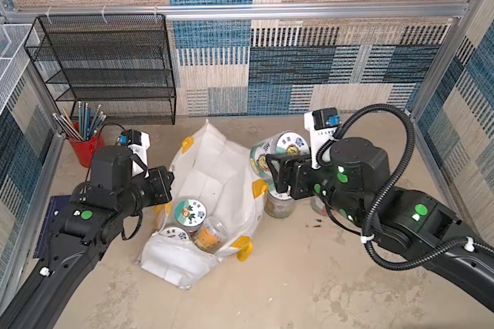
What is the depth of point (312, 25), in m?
1.024
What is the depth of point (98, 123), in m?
1.043
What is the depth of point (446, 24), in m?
1.025
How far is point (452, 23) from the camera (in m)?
1.012
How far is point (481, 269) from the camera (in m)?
0.431
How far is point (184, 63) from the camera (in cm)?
111.6
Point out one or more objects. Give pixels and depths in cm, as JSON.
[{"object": "pens in cup", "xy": [83, 127], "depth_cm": 106.4}, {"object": "black mesh shelf rack", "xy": [118, 68], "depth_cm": 111.5}]
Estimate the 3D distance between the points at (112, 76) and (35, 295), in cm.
80.9
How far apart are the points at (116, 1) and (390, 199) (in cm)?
80.5
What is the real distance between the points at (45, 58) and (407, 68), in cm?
108.2
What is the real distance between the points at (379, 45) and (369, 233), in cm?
77.4
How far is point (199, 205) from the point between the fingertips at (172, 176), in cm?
17.0
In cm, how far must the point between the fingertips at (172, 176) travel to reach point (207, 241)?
18.8
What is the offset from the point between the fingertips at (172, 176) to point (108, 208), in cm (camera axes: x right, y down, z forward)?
-7.3, 3.8, -20.3
